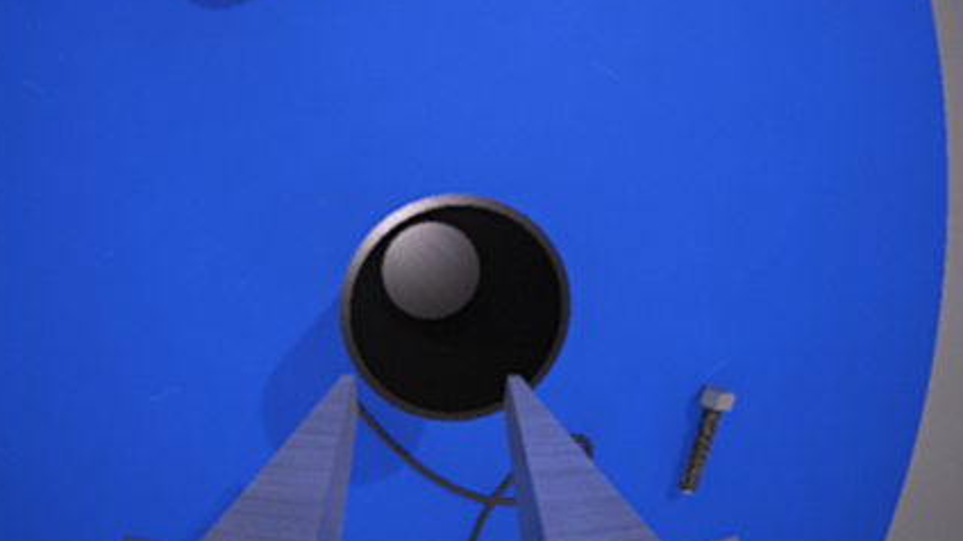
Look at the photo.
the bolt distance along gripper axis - 9.1 cm.
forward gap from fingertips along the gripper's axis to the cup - 11.1 cm.
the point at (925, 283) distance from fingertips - 40.9 cm.
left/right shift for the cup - 1.1 cm right.
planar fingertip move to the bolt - 15.1 cm right and 11.9 cm down.
